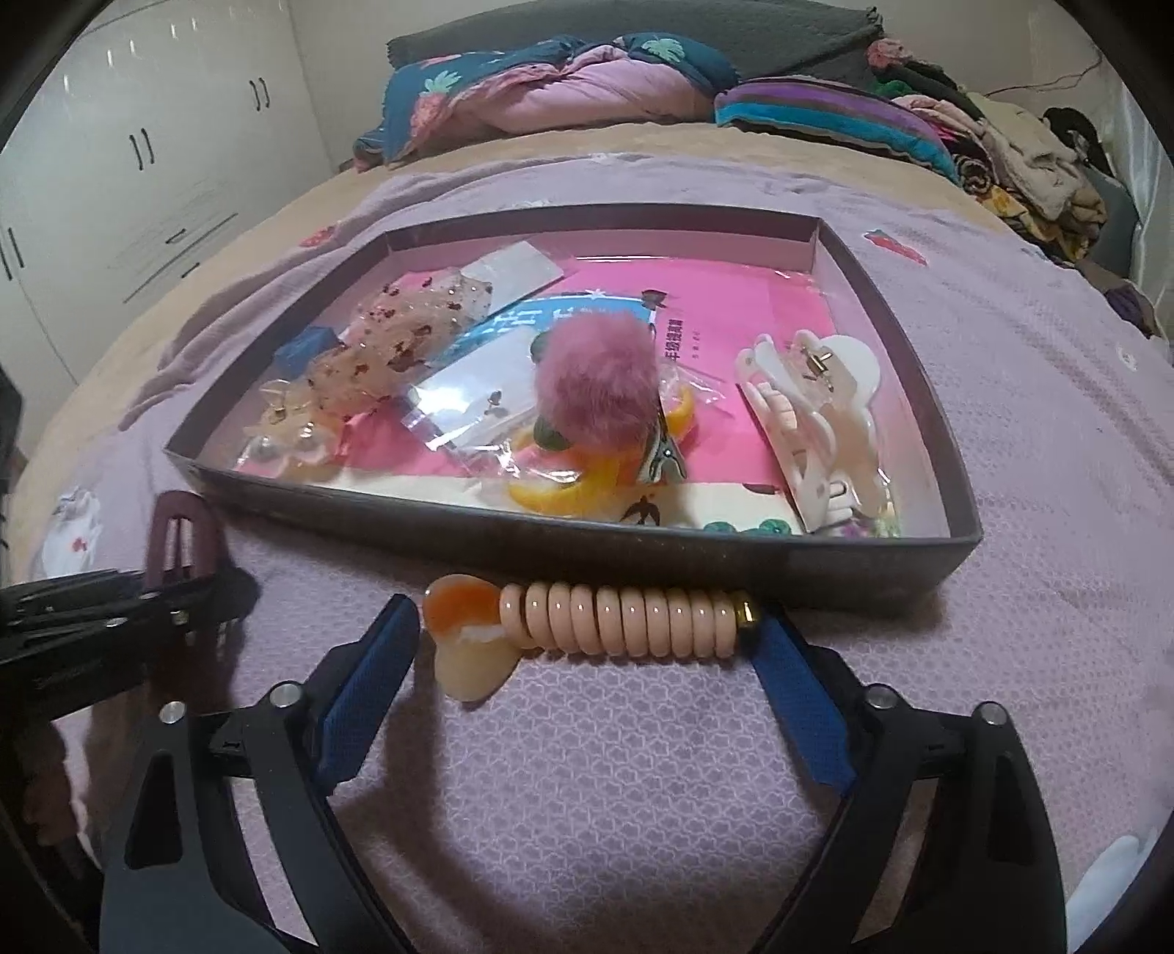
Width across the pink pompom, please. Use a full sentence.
In reality, the pink pompom is 3.2 centimetres wide.

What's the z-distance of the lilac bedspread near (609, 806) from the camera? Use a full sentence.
Seen from the camera, the lilac bedspread lies at a depth of 8.4 centimetres.

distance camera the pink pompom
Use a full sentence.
Along the camera's viewing axis, the pink pompom is 11.0 centimetres out.

